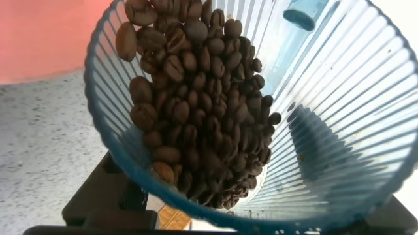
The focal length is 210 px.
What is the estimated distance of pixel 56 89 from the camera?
0.545 feet

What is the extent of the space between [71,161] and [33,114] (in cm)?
9.4

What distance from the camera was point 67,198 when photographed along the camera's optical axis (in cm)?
27.9

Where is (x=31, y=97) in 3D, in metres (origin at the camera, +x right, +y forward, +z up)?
(-0.129, 0.153, 0.017)

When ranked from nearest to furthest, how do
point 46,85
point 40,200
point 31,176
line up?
point 46,85 < point 31,176 < point 40,200

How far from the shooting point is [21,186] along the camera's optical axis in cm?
20.0

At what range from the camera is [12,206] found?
20.6cm

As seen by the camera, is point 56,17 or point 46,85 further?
point 46,85

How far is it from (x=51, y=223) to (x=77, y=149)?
0.140 metres

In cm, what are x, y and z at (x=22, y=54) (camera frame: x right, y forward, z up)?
(-6.6, 7.5, 2.3)

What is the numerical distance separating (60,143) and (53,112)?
1.71 inches

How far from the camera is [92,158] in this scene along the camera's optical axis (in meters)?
0.268

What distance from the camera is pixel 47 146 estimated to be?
19.4 centimetres

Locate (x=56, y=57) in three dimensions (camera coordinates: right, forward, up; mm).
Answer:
(-58, 80, 24)

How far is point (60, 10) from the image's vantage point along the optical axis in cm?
9.0

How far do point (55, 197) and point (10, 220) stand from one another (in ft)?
0.144

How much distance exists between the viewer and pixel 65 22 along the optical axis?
3.49 inches

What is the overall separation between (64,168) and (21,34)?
7.88 inches

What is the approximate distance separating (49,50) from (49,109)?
0.381 feet

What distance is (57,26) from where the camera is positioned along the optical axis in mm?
87

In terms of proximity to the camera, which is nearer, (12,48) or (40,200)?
(12,48)

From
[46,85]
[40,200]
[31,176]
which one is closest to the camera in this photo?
[46,85]

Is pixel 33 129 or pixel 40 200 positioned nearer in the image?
pixel 33 129
